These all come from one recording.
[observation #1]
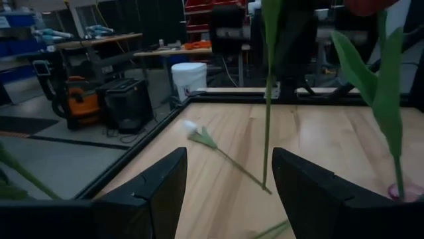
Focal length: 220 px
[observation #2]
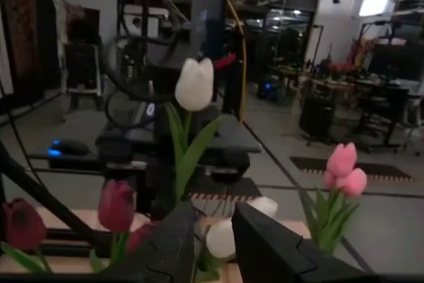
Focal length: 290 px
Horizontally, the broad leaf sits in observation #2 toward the left.
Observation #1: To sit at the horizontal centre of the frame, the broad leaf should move left.
